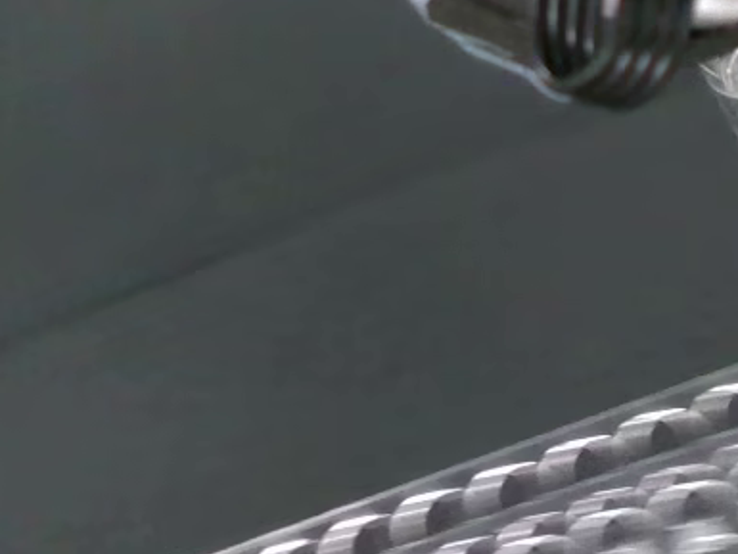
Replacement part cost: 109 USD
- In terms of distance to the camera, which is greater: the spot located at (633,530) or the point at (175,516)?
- the point at (175,516)
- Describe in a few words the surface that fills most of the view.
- A plain, dark grey surface
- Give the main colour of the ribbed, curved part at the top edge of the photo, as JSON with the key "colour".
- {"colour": "black"}
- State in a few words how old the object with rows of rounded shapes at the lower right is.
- Can't tell its age from the photo
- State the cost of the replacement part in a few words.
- 109 USD
